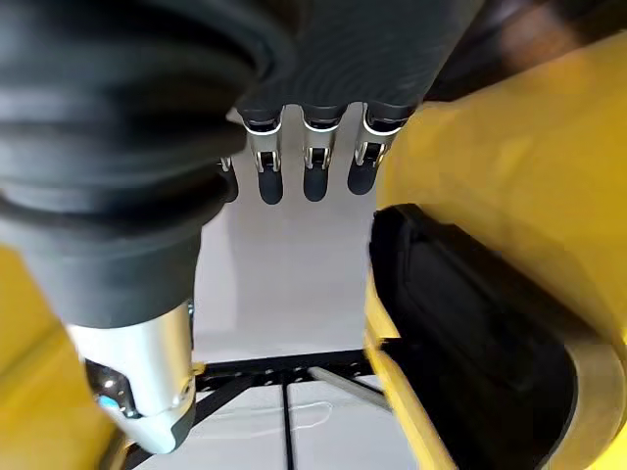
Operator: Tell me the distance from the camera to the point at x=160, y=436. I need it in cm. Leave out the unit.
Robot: 7.7
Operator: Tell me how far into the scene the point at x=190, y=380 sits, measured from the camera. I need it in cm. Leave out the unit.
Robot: 7.9
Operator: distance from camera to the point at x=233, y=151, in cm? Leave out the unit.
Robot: 6.5
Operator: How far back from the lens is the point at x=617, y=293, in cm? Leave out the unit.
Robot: 17.0
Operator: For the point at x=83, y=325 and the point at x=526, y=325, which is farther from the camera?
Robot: point at x=526, y=325
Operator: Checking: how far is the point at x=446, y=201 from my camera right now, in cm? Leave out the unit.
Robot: 32.7
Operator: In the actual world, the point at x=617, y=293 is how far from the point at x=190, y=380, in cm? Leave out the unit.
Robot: 22.5
